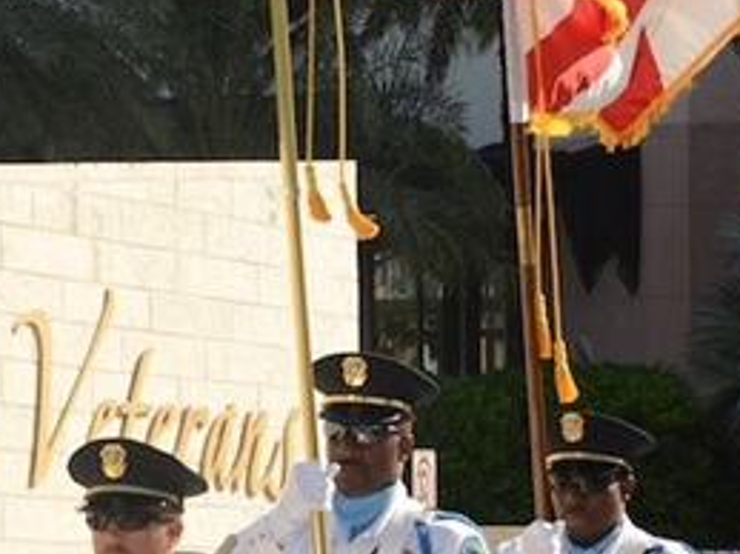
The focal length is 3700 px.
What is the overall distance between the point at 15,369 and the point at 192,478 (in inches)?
176

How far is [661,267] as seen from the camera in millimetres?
47143

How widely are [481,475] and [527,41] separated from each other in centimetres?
2774

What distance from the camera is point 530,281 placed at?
38.5 ft

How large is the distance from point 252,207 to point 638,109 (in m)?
2.43

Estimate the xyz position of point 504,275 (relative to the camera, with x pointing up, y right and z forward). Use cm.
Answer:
(1, 147, 4071)

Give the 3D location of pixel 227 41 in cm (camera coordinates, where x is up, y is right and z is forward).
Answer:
(243, -147, 3817)

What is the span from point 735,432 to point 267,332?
75.4 feet

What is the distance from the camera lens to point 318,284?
15.6 meters

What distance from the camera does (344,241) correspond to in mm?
15658

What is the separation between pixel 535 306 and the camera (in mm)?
11500

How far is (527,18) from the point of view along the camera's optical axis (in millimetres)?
12727

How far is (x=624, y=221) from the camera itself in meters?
47.0

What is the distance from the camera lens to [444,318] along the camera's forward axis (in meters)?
46.8

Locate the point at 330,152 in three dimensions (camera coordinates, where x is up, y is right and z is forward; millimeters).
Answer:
(1379, -445, 41106)

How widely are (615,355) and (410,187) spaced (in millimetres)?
8957

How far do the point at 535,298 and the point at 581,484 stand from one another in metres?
0.78

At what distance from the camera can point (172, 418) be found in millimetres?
14446
